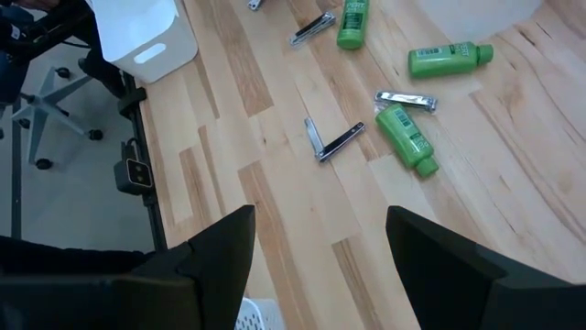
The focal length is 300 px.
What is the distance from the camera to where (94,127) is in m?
1.717

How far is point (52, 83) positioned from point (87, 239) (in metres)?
1.038

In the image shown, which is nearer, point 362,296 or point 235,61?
point 362,296

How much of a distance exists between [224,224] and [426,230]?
0.188ft

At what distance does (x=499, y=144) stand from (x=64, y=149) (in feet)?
6.942

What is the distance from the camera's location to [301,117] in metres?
0.446

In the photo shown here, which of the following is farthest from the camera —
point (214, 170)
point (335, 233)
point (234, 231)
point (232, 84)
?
point (232, 84)

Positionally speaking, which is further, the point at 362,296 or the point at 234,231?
the point at 362,296

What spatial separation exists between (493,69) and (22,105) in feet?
7.544

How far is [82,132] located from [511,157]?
196.8cm

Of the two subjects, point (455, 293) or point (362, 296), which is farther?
point (362, 296)

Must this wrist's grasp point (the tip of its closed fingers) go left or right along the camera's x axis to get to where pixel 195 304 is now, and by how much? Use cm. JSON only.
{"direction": "left", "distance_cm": 3.0}

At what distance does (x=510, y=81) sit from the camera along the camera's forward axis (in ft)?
1.238

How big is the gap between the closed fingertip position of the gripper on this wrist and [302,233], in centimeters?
29.6

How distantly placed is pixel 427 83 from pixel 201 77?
1.202 ft

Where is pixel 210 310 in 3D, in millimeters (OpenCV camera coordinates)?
(-19, 32, 66)

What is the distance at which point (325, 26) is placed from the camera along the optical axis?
47.7 cm

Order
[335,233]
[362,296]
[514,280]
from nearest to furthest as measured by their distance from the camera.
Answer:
[514,280] → [362,296] → [335,233]

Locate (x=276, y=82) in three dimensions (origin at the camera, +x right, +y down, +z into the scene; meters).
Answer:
(-0.028, -0.136, 0.477)

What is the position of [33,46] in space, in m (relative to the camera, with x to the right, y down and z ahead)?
(-0.579, -0.269, 0.657)

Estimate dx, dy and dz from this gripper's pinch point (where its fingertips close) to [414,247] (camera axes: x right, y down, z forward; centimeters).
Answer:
(2.4, 0.5, -2.4)

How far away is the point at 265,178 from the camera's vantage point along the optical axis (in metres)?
0.434

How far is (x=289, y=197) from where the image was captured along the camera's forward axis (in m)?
0.416

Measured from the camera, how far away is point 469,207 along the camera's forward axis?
1.151ft

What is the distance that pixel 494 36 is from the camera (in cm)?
39.9

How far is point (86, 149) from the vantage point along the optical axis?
168.9cm

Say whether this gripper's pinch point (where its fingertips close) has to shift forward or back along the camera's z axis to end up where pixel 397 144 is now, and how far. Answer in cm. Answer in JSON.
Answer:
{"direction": "forward", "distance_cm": 26.5}
